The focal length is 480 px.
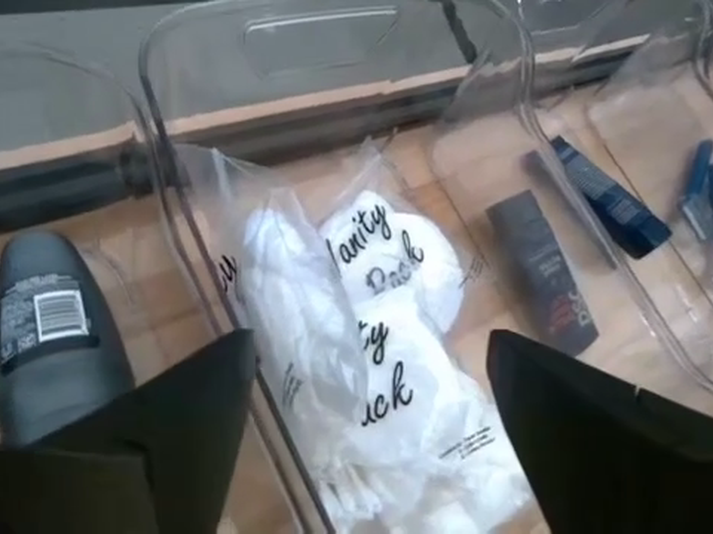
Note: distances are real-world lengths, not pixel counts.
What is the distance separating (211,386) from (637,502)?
63mm

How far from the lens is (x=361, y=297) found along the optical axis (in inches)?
8.87

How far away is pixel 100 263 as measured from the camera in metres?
0.21

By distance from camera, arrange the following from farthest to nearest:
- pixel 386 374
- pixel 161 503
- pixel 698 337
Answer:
pixel 698 337
pixel 386 374
pixel 161 503

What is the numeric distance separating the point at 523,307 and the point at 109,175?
0.784ft

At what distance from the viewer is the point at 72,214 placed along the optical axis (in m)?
0.21

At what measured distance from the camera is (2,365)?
6.20 inches

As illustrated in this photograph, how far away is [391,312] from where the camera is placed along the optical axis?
0.22 m

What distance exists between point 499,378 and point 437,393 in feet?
0.33

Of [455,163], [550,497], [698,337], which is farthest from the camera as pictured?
[698,337]

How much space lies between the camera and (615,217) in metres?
0.33

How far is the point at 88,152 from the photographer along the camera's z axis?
20.5 cm

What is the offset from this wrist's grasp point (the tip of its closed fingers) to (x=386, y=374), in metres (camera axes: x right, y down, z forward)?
(0.008, 0.024, 0.087)

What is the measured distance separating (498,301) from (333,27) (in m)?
0.18

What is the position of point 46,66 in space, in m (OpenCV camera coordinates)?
(-0.088, -0.057, 0.131)

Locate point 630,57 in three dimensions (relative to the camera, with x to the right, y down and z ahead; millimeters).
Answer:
(202, -155, 364)

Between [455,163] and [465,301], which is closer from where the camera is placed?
[465,301]

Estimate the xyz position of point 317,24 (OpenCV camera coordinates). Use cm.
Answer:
(-1.6, -9.7, 19.1)

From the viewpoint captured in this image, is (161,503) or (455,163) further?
(455,163)

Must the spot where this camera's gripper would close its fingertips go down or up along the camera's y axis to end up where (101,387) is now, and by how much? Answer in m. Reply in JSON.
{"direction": "down", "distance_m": 0.022}

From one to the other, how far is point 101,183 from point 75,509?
20.3 centimetres

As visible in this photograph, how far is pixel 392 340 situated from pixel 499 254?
0.12m

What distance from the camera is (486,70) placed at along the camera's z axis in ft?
0.83

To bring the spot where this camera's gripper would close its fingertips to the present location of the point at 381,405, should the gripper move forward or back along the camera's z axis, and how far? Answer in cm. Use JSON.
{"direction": "forward", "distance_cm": 8.1}

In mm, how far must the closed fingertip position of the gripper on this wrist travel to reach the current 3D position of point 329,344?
44

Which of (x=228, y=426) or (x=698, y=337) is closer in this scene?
(x=228, y=426)

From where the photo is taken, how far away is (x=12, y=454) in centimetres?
3.7
